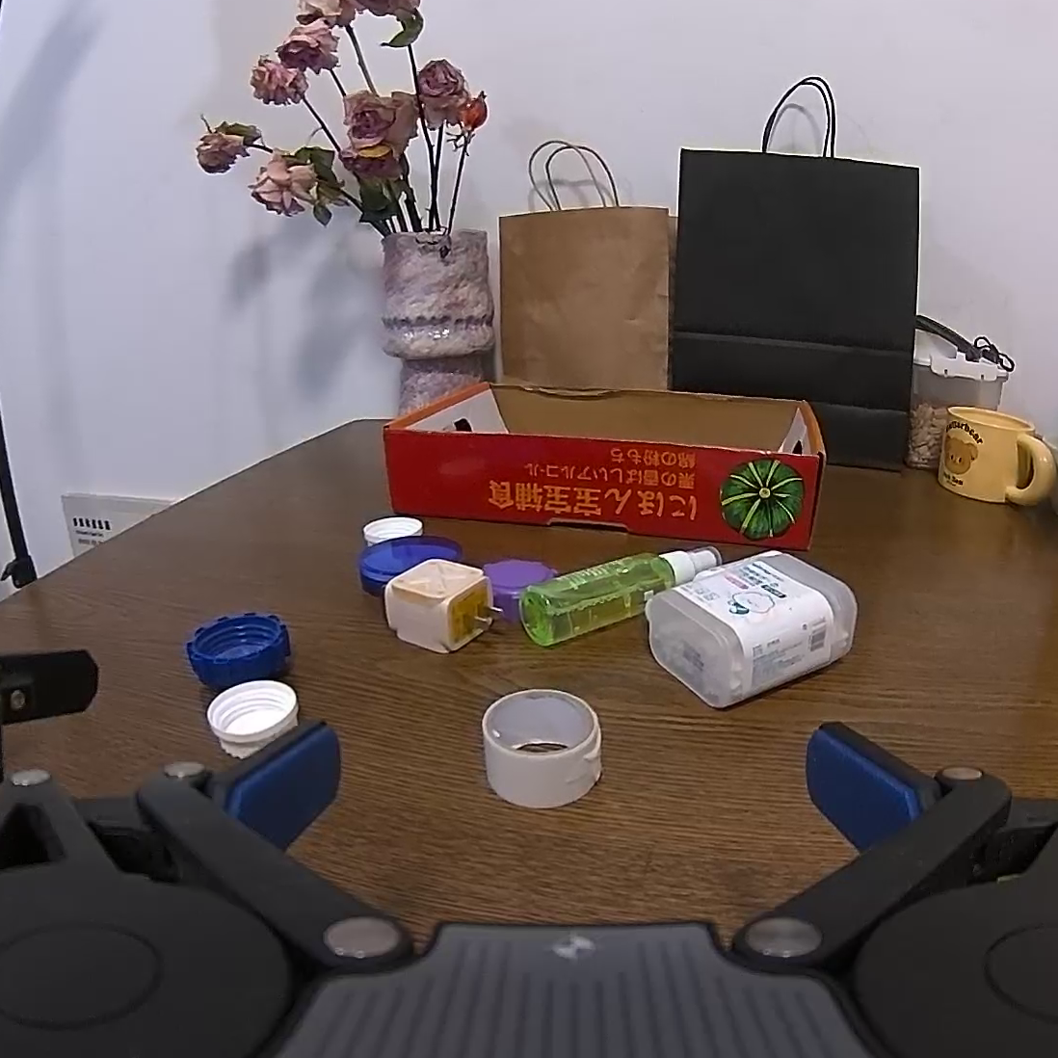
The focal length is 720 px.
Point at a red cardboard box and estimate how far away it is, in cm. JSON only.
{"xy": [651, 464], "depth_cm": 49.4}
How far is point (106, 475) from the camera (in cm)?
112.4
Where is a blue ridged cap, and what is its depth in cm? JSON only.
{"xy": [228, 651], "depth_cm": 34.0}
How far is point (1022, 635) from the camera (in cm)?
37.3
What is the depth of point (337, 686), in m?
0.330
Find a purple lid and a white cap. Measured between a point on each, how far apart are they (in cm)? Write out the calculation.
Purple lid: at (507, 603), depth ≈ 39.1 cm
White cap: at (539, 734), depth ≈ 28.6 cm
Difference across the image ≈ 5.2 cm
Depth difference = 39.1 - 28.6 = 10.5 cm
Straight-line distance = sqrt(difference across the image^2 + depth difference^2) = sqrt(5.2^2 + 10.5^2) = 11.7 cm
